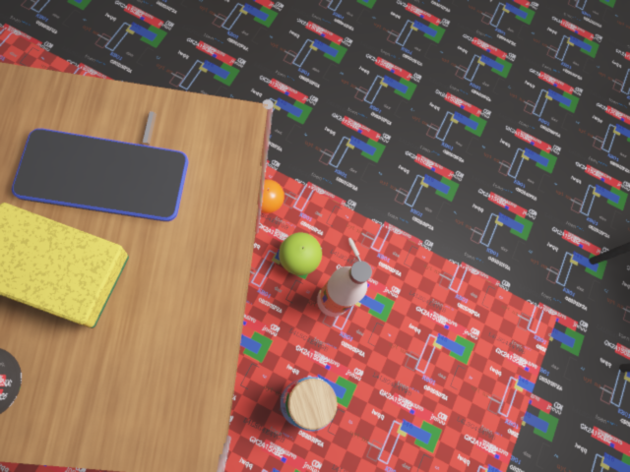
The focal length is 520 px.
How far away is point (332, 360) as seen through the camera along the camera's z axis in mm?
914

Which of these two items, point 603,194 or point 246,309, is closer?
point 246,309

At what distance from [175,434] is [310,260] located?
0.484 m

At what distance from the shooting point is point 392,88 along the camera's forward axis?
197.8 centimetres

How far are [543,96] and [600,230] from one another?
573mm

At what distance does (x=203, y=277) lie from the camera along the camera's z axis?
0.484 metres

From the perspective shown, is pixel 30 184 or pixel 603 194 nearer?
pixel 30 184

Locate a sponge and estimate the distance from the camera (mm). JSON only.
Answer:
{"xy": [56, 266], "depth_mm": 437}

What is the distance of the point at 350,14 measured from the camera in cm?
205.4

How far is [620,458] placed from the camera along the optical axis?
168.0 centimetres

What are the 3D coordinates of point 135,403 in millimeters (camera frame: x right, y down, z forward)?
(-154, 144, 444)

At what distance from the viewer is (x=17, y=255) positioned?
0.435 meters

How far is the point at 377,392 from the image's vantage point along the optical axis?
908mm

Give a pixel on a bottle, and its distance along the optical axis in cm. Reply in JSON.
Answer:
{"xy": [344, 288], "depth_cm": 78.0}

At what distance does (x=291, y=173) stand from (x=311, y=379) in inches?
44.55

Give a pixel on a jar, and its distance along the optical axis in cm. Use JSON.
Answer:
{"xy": [308, 403], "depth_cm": 76.2}

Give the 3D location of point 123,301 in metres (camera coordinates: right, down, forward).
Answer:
(-0.173, 0.059, 0.468)

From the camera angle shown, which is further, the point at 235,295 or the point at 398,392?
the point at 398,392

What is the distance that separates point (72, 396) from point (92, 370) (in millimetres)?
26

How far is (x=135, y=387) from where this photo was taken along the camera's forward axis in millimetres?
448
